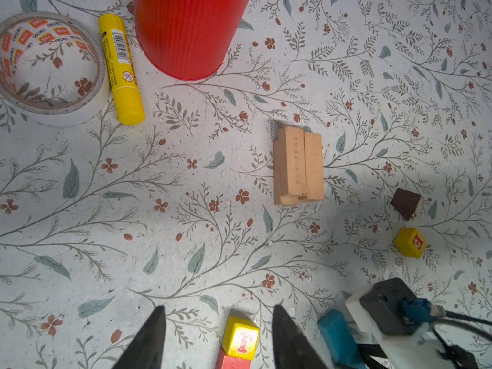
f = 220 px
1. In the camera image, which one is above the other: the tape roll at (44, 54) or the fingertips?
The tape roll at (44, 54) appears above the fingertips in the camera image.
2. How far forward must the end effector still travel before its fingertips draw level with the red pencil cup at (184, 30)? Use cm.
Around 17.0 centimeters to go.
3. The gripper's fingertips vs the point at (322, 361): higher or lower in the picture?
In the picture, the gripper's fingertips appear higher than the point at (322, 361).
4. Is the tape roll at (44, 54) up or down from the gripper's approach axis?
It's up.
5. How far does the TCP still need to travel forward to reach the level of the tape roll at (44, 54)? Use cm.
Close to 19.0 centimeters.
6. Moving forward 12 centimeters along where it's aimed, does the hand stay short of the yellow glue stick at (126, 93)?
yep
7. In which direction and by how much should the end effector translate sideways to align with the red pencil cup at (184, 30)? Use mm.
Just about 27 millimeters to the left.
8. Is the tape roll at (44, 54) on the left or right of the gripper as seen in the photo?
The tape roll at (44, 54)? left.
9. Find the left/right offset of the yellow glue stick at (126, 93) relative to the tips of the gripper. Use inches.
I'd say 3.3 inches to the left.
